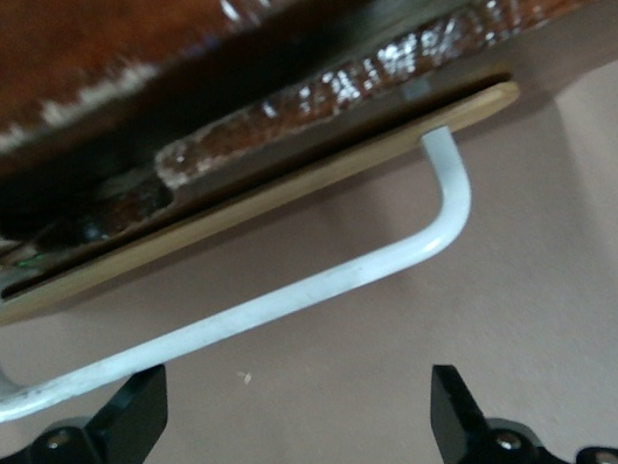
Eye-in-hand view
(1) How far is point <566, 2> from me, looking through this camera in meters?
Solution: about 0.080 m
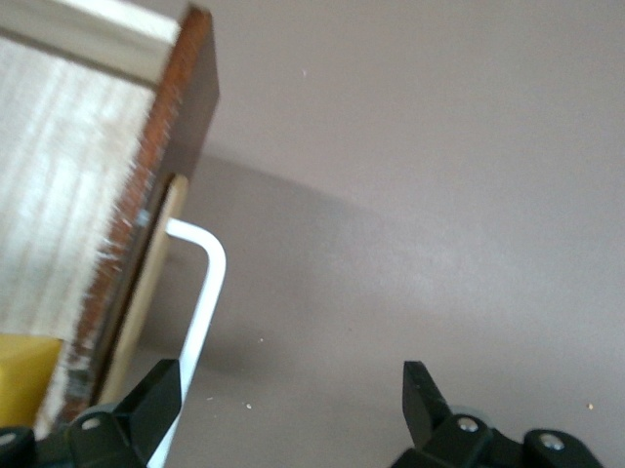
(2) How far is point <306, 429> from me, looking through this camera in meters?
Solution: about 0.317 m
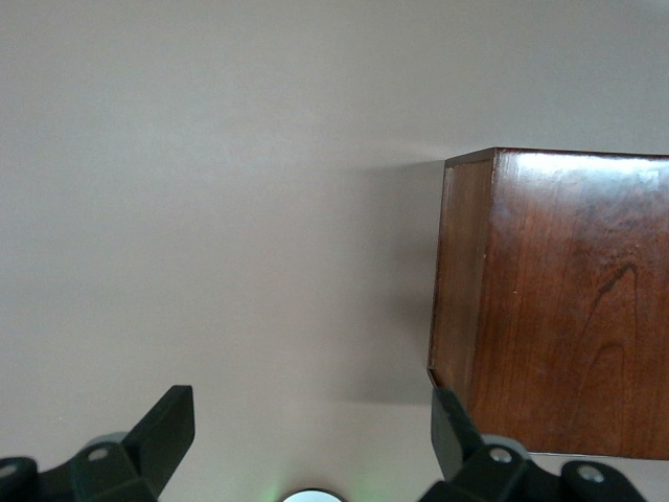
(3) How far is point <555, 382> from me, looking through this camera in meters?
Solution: about 0.453 m
